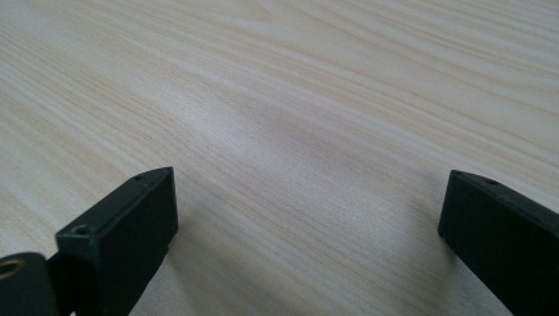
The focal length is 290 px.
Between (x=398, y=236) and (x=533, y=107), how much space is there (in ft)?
0.287

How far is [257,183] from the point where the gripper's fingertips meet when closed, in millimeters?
18

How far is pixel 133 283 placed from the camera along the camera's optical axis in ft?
0.202

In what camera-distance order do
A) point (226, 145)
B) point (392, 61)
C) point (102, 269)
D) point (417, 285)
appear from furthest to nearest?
point (392, 61) → point (226, 145) → point (417, 285) → point (102, 269)

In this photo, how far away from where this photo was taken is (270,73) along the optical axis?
0.437 feet

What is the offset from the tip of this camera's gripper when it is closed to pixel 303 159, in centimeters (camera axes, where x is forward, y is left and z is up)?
(0.1, -0.1, 0.6)

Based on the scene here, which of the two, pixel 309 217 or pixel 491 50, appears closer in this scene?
pixel 309 217

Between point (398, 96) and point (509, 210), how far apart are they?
7.4 centimetres

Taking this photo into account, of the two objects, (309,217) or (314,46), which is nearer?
(309,217)

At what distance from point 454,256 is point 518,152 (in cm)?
5.4

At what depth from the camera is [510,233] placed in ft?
0.208

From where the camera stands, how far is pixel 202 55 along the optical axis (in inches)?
5.43

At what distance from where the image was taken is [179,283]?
93mm

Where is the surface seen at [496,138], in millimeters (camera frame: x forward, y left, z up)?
(117, -89, 8)

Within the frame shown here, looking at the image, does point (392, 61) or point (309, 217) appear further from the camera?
point (392, 61)

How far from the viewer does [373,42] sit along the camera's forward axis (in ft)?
0.465

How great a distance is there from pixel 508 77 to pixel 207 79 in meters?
0.139

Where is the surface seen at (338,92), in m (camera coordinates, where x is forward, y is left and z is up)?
(0.128, -0.026, 0.029)

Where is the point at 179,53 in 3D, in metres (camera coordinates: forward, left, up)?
(0.139, 0.048, 0.051)

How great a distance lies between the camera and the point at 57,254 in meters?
0.052

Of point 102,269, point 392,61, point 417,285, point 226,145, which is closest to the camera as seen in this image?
point 102,269

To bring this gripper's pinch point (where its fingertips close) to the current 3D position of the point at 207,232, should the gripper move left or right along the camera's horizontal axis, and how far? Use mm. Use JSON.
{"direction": "left", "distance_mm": 34}

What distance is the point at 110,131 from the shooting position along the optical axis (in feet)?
0.391

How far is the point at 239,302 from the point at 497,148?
115 millimetres

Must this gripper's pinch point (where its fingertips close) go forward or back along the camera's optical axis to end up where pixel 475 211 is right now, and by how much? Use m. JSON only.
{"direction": "back", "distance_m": 0.040}

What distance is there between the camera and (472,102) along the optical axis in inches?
4.94

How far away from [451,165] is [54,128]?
0.536 ft
